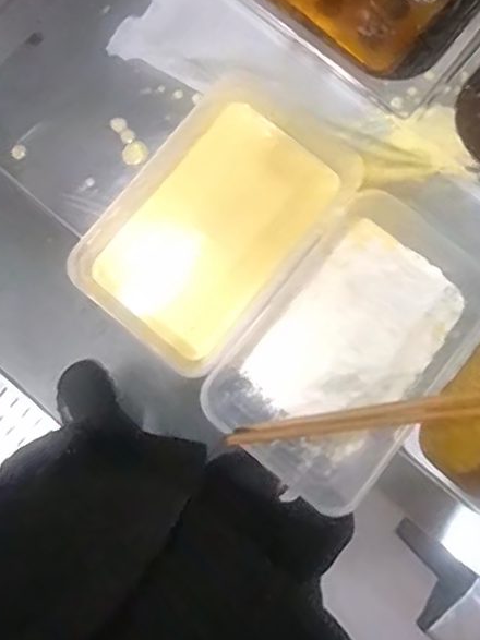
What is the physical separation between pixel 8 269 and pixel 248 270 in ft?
3.392

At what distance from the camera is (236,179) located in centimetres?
63.3

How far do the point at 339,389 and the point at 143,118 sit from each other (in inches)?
13.30

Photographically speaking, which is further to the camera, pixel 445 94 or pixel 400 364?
pixel 400 364

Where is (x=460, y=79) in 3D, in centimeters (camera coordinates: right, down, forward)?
(17.8, -19.4, 51.1)

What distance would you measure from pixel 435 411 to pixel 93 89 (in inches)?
18.02

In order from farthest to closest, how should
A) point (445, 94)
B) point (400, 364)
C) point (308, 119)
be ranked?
point (400, 364), point (308, 119), point (445, 94)

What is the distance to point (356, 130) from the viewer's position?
21.14 inches

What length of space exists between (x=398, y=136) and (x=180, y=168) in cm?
22.0

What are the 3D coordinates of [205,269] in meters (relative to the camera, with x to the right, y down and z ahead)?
(-0.034, -0.050, 0.629)

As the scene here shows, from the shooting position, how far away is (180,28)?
23.02 inches

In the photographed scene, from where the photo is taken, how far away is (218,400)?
0.647 m

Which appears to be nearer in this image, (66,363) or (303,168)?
(303,168)

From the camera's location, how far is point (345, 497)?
1.930ft

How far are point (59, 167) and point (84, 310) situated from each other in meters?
0.862

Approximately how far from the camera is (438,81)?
510 millimetres

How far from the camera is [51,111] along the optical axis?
661mm

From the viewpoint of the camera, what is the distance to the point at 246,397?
64.7 cm

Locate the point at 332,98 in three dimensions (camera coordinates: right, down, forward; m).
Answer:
(0.077, -0.184, 0.526)

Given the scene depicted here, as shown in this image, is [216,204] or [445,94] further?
[216,204]

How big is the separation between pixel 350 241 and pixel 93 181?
26.9cm

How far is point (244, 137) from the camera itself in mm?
628

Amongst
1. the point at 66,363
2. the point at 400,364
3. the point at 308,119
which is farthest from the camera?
the point at 66,363
